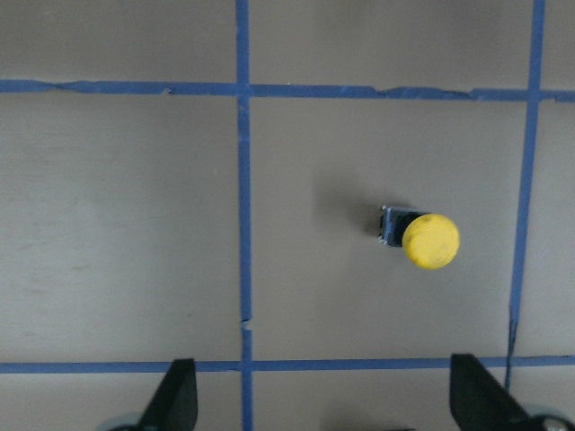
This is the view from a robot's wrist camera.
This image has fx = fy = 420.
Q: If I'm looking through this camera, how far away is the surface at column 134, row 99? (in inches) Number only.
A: 13.0
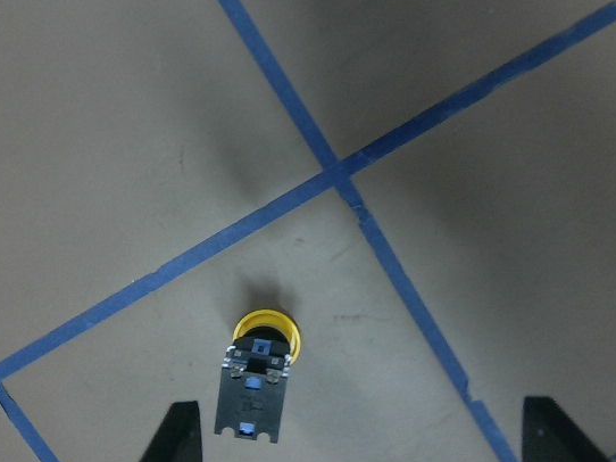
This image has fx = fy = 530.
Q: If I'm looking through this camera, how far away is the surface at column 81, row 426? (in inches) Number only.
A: 13.1
